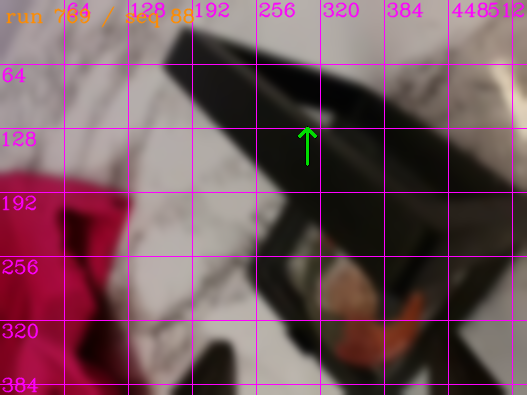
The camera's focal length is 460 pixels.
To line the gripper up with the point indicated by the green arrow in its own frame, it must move 6 centimeters up.
